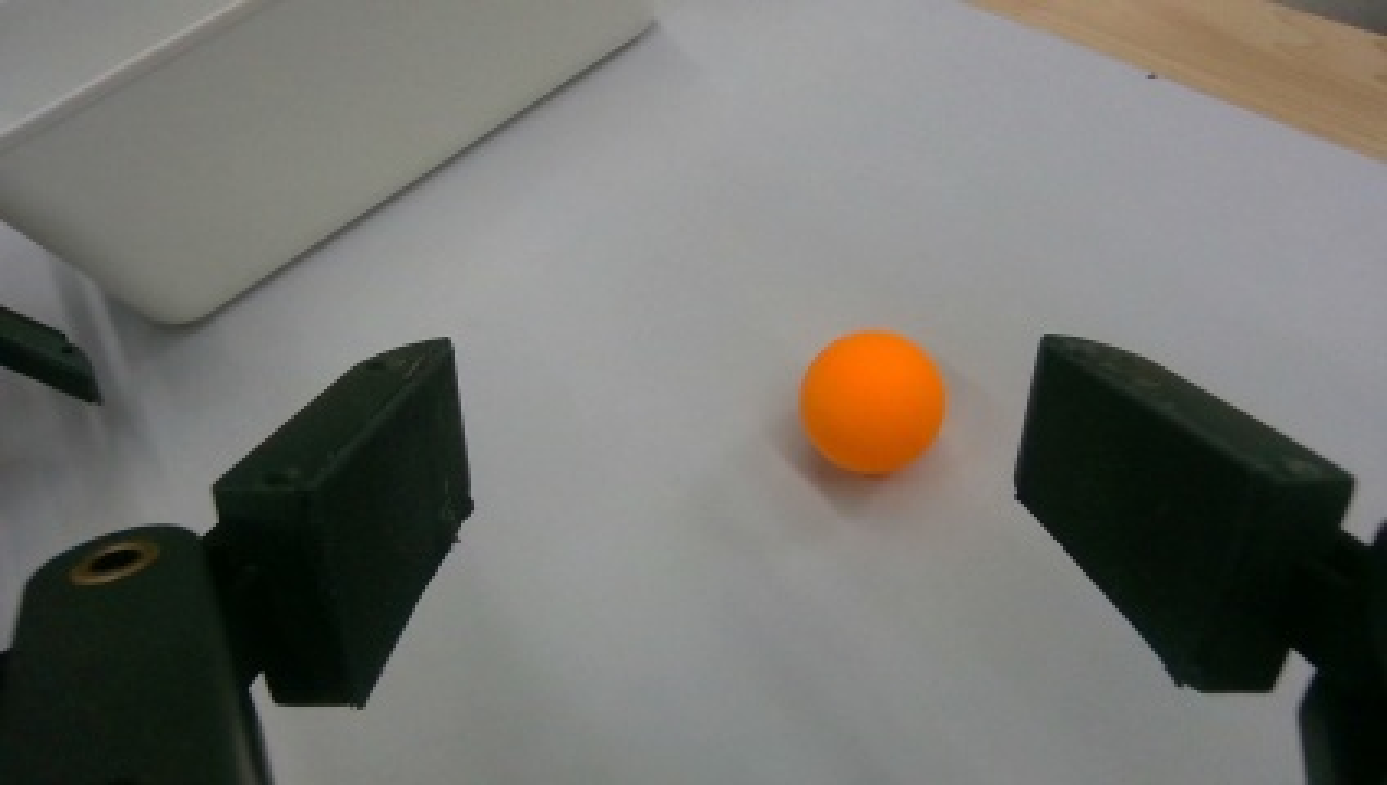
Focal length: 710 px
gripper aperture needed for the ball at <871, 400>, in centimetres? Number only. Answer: 4.0
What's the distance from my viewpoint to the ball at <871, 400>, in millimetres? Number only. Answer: 191
